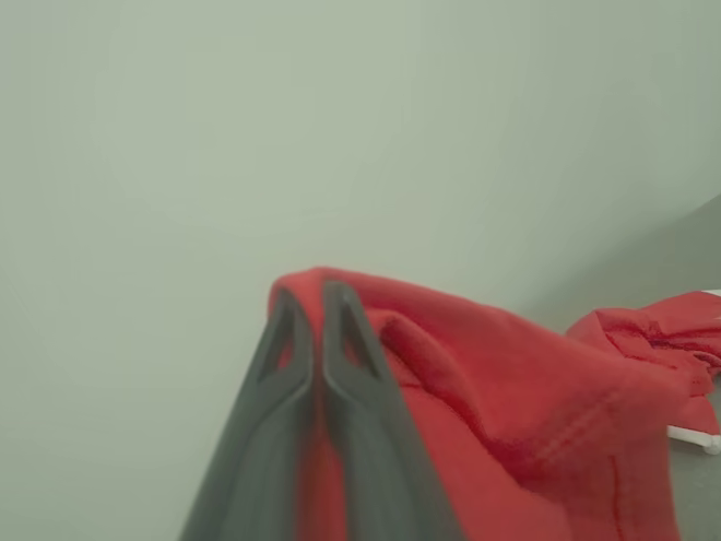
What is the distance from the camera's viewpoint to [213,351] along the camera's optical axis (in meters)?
0.64

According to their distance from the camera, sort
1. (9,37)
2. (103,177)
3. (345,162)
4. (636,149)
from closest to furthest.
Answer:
(9,37)
(103,177)
(345,162)
(636,149)

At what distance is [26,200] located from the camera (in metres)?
0.48

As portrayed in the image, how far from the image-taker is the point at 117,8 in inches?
19.23

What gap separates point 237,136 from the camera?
0.60 meters

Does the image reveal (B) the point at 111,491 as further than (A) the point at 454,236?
No

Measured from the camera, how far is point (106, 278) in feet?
1.79

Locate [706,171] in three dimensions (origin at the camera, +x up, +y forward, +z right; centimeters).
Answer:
(24.8, 135.5, 86.3)

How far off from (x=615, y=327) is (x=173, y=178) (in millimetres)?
475

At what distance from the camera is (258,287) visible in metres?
0.66

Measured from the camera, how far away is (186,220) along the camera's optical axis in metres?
0.58

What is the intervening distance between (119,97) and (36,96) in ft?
0.25

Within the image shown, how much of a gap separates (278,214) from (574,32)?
0.64m

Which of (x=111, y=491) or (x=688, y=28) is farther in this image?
(x=688, y=28)

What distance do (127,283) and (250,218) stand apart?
6.20 inches

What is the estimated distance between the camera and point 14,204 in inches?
18.85

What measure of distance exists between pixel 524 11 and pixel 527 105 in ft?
0.48

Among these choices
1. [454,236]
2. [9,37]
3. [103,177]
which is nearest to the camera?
[9,37]

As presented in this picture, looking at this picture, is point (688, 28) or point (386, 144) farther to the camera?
point (688, 28)

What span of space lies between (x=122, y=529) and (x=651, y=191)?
1.18 meters

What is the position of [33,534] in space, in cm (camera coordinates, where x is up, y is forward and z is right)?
(-27.9, 55.4, -34.2)

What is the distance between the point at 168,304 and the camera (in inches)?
23.31

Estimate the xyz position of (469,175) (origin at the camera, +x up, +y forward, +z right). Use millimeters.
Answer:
(148, 837, 170)
